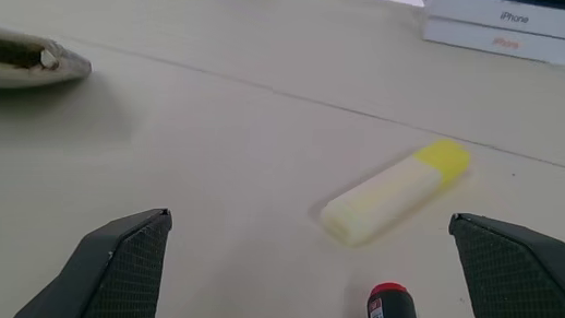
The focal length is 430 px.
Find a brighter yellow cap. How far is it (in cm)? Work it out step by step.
Location: (445, 159)
Edge pixels: (430, 144), (461, 173)
Span in pixels = sqrt((461 - 430)^2 + (173 - 144)^2) = 42 px
True span: about 2.5 cm
Depth = focal length * true span / span in pixels = 430 * 2.5 / 42 = 25.6 cm
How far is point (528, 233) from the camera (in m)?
0.079
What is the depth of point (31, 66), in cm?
25.6
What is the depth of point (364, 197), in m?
0.215
